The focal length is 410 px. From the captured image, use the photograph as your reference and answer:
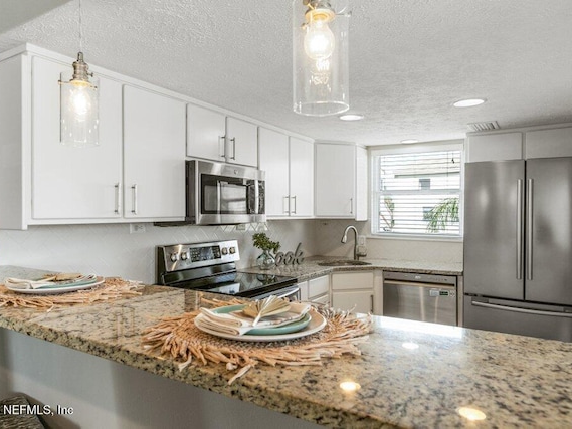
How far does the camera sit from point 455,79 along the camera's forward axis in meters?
2.29

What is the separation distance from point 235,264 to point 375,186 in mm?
2018

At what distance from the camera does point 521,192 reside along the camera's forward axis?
10.5ft

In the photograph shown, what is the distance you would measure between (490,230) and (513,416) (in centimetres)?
301

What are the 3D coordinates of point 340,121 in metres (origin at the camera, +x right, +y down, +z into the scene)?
(0.44, -0.76, 3.37)

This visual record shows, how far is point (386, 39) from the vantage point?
1759 millimetres

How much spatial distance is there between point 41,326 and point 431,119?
3009 mm

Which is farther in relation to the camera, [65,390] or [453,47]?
[453,47]

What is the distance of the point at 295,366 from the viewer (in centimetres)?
80

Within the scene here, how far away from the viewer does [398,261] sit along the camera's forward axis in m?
4.42

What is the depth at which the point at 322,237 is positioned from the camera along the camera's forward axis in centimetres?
495

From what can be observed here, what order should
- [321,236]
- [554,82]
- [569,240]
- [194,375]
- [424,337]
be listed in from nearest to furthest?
[194,375] → [424,337] → [554,82] → [569,240] → [321,236]

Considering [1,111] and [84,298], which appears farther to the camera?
[1,111]

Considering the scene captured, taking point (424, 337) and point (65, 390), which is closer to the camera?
point (424, 337)

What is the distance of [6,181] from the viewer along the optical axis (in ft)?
6.27

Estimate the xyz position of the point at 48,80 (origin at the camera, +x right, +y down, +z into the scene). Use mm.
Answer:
(-1101, -621, 1900)

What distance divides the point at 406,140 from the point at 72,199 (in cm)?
327

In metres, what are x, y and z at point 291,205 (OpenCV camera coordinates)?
(0.05, -0.08, 3.86)

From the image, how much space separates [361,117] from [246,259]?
1.62m

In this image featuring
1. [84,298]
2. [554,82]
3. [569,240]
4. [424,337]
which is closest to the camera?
[424,337]

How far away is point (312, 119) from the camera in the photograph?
3322 mm

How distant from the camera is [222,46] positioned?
1.85 meters

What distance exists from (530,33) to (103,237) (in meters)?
2.44
